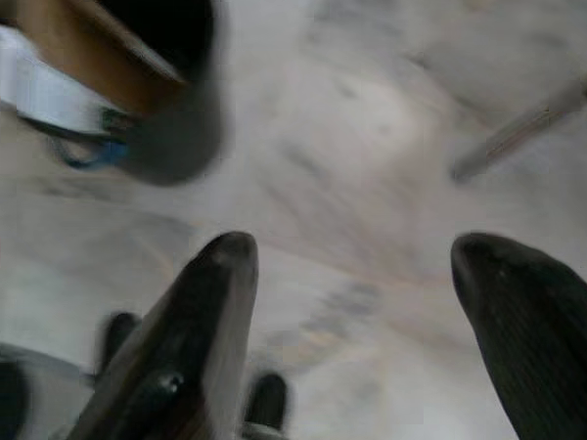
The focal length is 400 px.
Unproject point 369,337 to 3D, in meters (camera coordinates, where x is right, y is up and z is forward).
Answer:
(0.127, -0.197, 0.657)

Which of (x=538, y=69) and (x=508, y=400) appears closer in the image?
(x=508, y=400)

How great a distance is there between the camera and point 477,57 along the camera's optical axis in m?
0.82

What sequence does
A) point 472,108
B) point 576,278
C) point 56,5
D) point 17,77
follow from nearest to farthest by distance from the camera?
point 576,278 < point 17,77 < point 56,5 < point 472,108

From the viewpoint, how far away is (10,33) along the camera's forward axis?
0.43 m

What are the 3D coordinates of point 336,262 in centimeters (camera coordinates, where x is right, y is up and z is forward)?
(7.4, -7.4, 68.6)

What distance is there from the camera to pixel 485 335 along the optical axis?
3.34 inches

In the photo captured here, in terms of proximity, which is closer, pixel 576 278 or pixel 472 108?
pixel 576 278

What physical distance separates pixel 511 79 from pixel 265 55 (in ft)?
1.68

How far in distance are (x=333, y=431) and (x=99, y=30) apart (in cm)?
70.2

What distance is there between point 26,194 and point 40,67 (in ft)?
1.37

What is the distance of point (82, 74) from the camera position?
1.714 feet

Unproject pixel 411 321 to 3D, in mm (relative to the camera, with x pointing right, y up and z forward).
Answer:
(198, -170, 661)

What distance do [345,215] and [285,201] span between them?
11.2cm

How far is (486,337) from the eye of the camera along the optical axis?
8.4 centimetres

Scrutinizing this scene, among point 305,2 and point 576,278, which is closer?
point 576,278

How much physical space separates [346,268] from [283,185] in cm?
18.9

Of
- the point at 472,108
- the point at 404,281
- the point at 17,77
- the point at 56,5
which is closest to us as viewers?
the point at 17,77

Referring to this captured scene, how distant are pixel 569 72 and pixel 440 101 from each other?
288mm

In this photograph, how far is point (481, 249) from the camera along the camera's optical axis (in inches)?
3.33

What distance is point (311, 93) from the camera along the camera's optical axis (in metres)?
0.79

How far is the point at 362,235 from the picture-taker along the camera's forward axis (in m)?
0.70

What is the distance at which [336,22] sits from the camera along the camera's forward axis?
2.711 ft
